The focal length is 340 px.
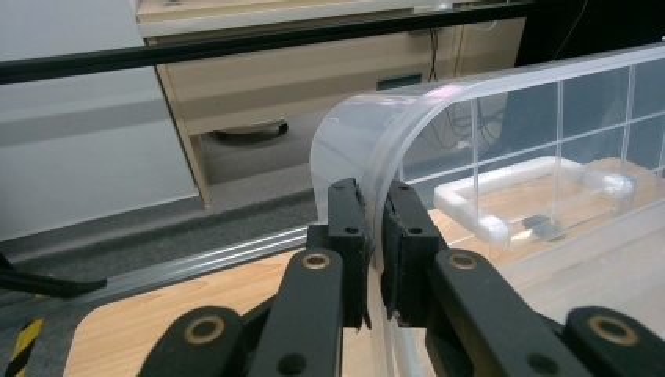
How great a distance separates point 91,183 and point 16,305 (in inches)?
16.77

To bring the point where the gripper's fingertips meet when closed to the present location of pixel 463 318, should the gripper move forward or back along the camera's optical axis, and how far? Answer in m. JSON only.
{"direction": "back", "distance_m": 0.053}

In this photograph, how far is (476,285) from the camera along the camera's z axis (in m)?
0.065

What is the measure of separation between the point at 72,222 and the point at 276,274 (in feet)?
4.038

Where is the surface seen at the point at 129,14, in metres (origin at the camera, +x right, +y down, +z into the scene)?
(-0.582, -0.494, 0.967)

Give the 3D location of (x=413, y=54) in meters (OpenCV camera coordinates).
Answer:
(0.329, -0.536, 1.368)

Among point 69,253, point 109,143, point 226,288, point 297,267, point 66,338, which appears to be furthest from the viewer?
point 69,253

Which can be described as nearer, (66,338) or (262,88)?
(66,338)

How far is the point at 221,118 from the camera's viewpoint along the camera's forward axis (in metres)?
1.252

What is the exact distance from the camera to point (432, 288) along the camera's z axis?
7.5 centimetres

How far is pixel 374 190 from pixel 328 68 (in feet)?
4.177

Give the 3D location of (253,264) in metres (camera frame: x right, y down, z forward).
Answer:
(-0.093, 0.092, 0.404)

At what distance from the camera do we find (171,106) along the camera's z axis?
1.154m

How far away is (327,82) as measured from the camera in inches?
51.86

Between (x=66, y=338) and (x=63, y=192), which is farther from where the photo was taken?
(x=63, y=192)

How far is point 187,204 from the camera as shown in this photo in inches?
53.64

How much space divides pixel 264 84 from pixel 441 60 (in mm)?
746

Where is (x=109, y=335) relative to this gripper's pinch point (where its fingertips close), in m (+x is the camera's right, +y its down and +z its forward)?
(-0.233, 0.141, 0.224)

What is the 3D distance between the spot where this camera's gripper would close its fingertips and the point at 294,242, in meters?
1.153

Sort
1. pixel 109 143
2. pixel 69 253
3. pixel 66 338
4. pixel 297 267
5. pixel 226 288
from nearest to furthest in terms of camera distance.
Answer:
pixel 297 267, pixel 226 288, pixel 66 338, pixel 109 143, pixel 69 253

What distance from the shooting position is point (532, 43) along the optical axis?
1.238 meters

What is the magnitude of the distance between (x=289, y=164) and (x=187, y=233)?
568 millimetres

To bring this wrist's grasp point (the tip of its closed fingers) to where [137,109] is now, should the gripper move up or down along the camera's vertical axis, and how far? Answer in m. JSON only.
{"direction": "up", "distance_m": 0.261}

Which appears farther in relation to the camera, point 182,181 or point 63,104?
point 182,181

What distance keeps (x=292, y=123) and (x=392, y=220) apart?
1944 millimetres

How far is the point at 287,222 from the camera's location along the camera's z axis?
1.333 m

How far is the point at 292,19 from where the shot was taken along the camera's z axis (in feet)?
3.671
